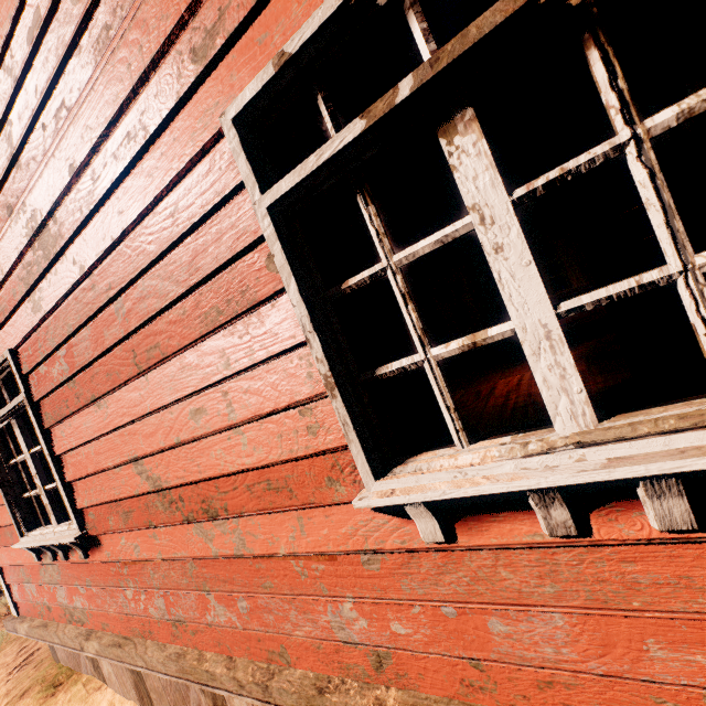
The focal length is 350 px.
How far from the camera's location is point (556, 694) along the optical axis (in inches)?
44.8

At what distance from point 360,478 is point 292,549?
57 cm

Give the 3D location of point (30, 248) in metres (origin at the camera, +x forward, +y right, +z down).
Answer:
(2.25, -2.05, -0.66)

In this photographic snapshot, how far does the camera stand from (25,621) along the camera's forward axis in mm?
3715

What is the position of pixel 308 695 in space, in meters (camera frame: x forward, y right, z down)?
(1.59, -0.20, 1.54)

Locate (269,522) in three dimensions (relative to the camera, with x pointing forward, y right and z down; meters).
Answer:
(1.65, -0.39, 0.79)

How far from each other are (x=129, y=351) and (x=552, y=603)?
84.9 inches

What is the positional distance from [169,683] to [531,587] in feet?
10.4

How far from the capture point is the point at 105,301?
6.30 feet

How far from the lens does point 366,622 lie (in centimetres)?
147

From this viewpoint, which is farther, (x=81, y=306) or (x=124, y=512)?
(x=124, y=512)

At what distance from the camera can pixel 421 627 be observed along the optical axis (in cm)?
134

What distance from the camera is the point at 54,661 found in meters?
4.09

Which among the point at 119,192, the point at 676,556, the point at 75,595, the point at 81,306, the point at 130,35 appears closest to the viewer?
the point at 676,556

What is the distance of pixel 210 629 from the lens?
210cm

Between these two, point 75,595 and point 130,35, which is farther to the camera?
point 75,595

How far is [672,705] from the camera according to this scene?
984mm

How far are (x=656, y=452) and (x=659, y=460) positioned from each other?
0.04m

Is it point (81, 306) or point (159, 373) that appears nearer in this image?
point (159, 373)

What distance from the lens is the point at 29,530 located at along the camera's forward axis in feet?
11.0

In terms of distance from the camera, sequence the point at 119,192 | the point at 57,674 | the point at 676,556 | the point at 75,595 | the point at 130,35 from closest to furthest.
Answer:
the point at 676,556 < the point at 130,35 < the point at 119,192 < the point at 75,595 < the point at 57,674

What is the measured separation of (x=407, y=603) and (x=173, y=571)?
1588mm

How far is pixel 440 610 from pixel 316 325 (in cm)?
114
